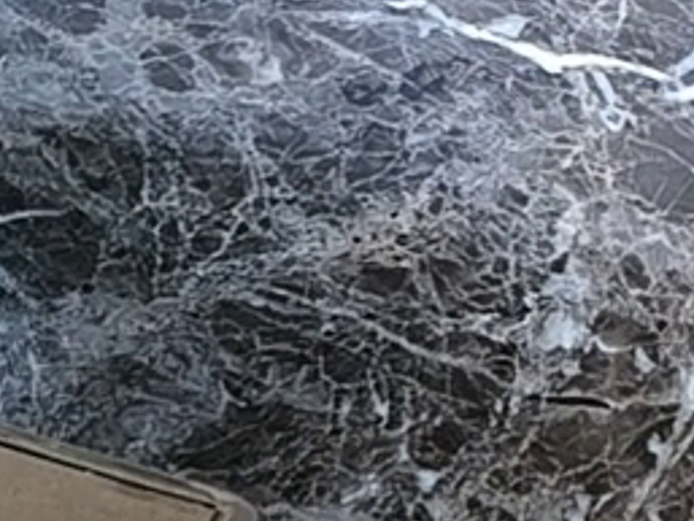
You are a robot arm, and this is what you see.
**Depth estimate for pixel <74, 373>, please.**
23 centimeters.

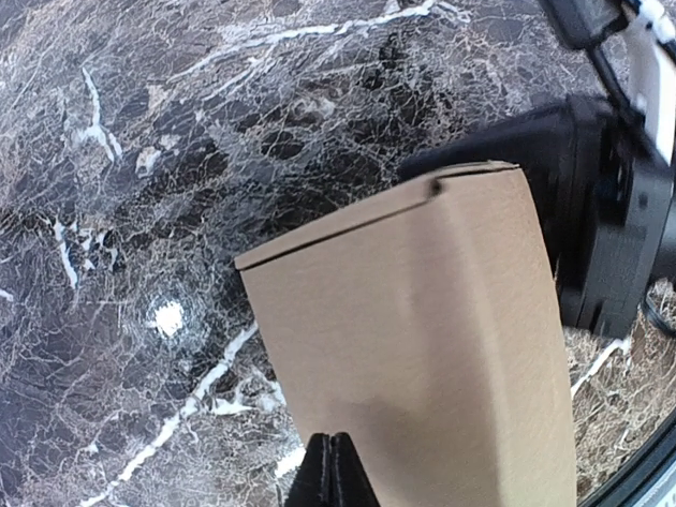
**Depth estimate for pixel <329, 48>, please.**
17 centimeters.

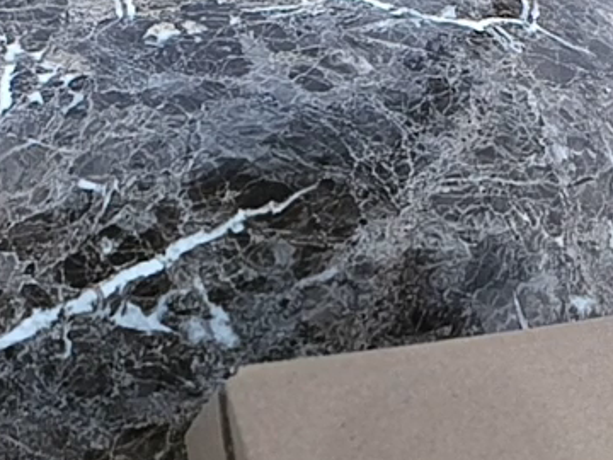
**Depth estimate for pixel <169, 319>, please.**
20 centimeters.

